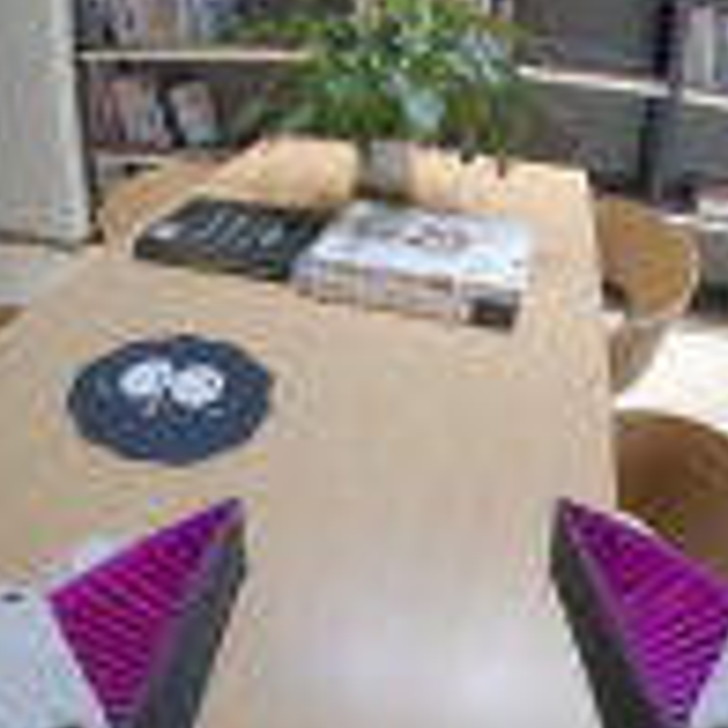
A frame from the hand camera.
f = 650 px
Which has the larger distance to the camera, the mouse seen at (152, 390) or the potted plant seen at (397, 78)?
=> The potted plant.
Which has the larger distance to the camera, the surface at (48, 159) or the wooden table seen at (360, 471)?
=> The surface at (48, 159).
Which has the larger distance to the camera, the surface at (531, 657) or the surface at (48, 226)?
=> The surface at (48, 226).
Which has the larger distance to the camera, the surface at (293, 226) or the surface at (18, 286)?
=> The surface at (18, 286).
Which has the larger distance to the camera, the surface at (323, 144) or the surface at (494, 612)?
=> The surface at (323, 144).
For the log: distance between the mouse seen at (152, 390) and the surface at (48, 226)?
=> Approximately 239.5 centimeters.
